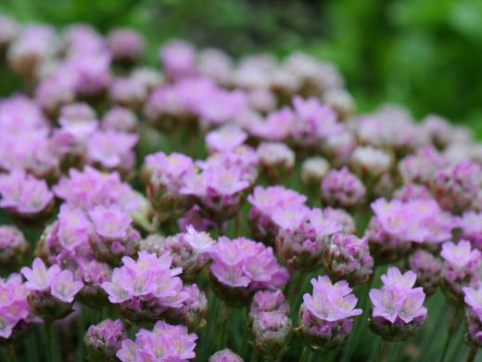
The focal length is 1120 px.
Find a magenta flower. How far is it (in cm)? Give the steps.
Pixel: (95, 189)
Edge pixels: (54, 186), (139, 198)
Size in pixels = sqrt((139 - 54)**2 + (198 - 186)**2) = 86 px
Physical size ~ 2.5 cm
Distance from the camera = focal length * physical size / size in pixels = 1120 * 2.5 / 86 = 32.6 cm
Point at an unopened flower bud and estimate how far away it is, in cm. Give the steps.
Pixel: (348, 259)
Edge pixels: (331, 238), (368, 280)
Size in pixels = sqrt((368 - 331)**2 + (280 - 238)**2) = 56 px
Physical size ~ 1.5 cm
Distance from the camera = focal length * physical size / size in pixels = 1120 * 1.5 / 56 = 30.0 cm
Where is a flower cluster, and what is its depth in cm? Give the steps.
Pixel: (145, 286)
Edge pixels: (104, 290), (182, 282)
Size in pixels = sqrt((182 - 104)**2 + (290 - 282)**2) = 78 px
Physical size ~ 2.0 cm
Distance from the camera = focal length * physical size / size in pixels = 1120 * 2.0 / 78 = 28.7 cm
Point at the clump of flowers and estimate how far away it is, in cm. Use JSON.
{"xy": [162, 360], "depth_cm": 27.5}
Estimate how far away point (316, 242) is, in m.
0.30
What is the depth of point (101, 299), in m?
0.30
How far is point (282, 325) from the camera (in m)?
0.29
